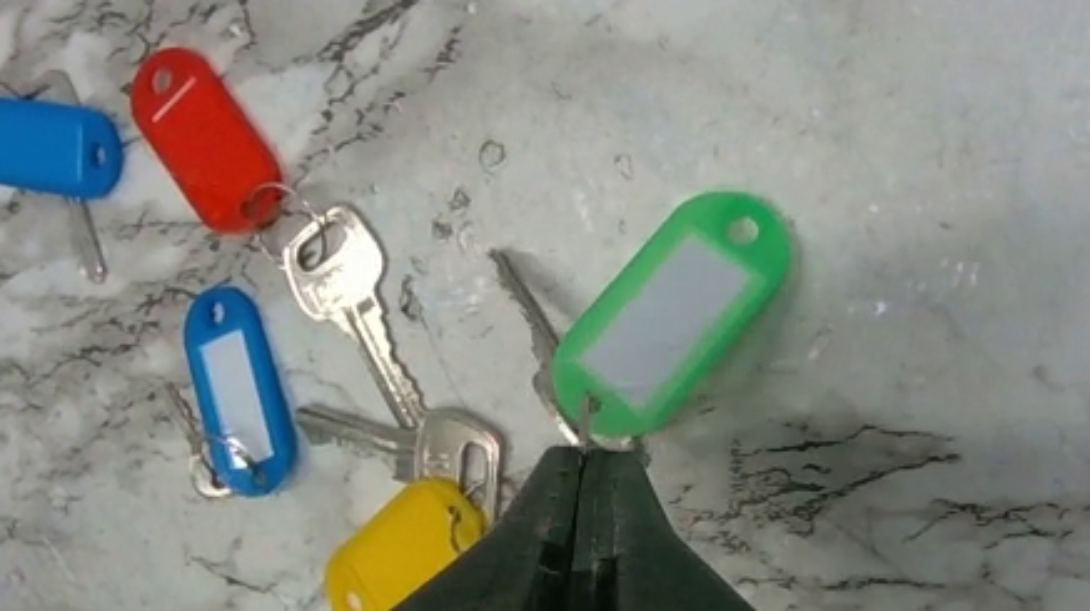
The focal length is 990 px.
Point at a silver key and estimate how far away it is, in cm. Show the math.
Pixel: (332, 255)
Opposite edges: (317, 215), (382, 393)
Span in pixels = √((382 − 317)² + (393 − 215)²) = 189 px
Physical span ≈ 4.0 cm
Distance from the camera = focal length × physical span / span in pixels = 990 × 4.0 / 189 = 21.0 cm
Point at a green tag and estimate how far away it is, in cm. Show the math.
Pixel: (714, 265)
Opposite edges: (579, 423), (763, 203)
Span in pixels = √((763 − 579)² + (423 − 203)²) = 287 px
Physical span ≈ 5.2 cm
Distance from the camera = focal length × physical span / span in pixels = 990 × 5.2 / 287 = 17.9 cm
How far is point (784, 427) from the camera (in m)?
0.17
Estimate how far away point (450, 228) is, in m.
0.20
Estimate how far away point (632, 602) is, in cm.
8.6
